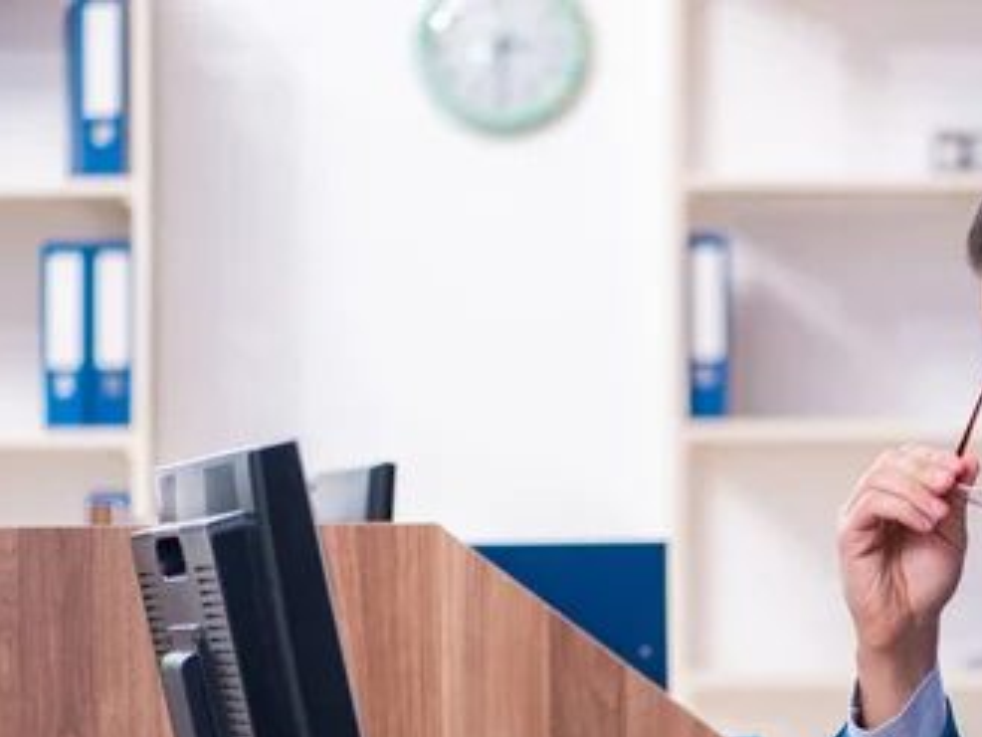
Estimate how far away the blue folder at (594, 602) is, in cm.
411.5
